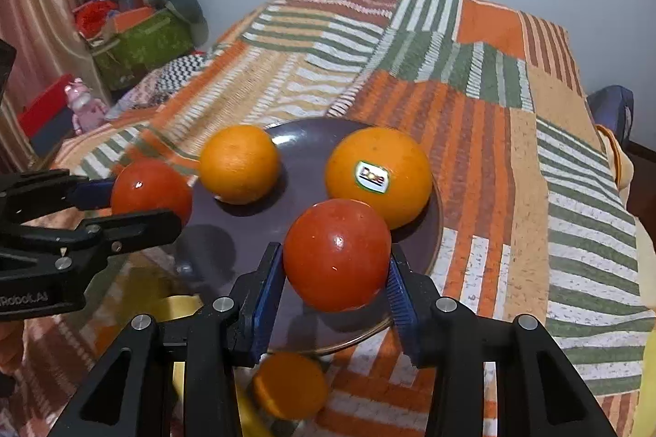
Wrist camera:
The estimated width of the red tomato near (338,244) is 1.6 inches.
Of the pair the dark purple plate near (222,244) and the red tomato near (338,244), the one farther out is the dark purple plate.
